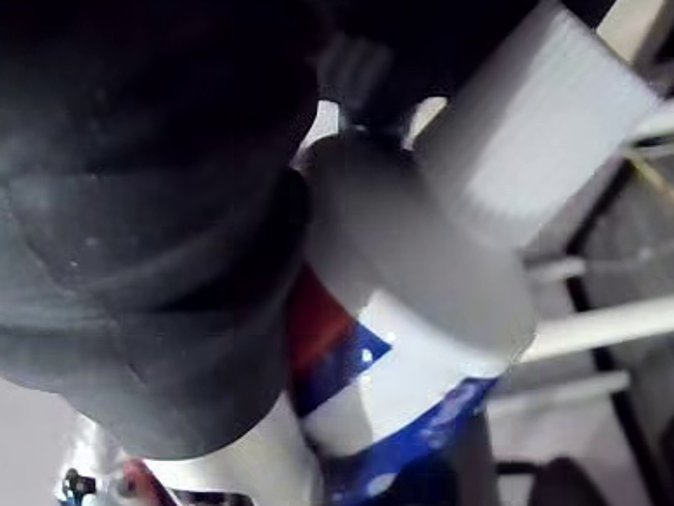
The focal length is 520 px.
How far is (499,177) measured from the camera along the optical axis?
0.094 meters

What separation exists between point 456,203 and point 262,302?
4.9 centimetres

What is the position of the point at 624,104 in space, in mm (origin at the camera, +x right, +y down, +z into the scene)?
(51, -26, 99)

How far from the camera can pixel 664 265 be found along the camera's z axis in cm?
122.2

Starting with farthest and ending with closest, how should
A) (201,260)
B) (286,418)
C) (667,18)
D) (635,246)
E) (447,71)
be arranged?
(635,246) → (667,18) → (447,71) → (286,418) → (201,260)

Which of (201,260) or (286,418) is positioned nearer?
(201,260)

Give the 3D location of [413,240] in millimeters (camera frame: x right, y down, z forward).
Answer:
(15, -2, 104)

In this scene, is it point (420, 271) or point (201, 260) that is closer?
point (201, 260)

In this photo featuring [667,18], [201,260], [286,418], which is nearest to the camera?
[201,260]

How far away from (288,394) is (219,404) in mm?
18

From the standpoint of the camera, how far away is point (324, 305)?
9.9 centimetres

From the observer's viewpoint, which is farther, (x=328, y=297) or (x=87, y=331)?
(x=328, y=297)

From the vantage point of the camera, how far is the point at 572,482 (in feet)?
3.344

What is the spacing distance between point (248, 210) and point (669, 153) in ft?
4.364

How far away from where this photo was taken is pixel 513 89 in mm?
81

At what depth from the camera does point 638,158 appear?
1261 mm

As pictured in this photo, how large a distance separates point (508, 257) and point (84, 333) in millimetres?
85

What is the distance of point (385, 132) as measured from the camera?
0.145 metres

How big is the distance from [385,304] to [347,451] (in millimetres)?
35

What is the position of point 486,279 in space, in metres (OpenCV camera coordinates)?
(0.031, 0.006, 0.110)

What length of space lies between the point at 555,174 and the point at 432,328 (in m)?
0.036

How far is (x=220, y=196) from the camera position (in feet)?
0.203

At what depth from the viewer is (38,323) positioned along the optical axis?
0.062 metres
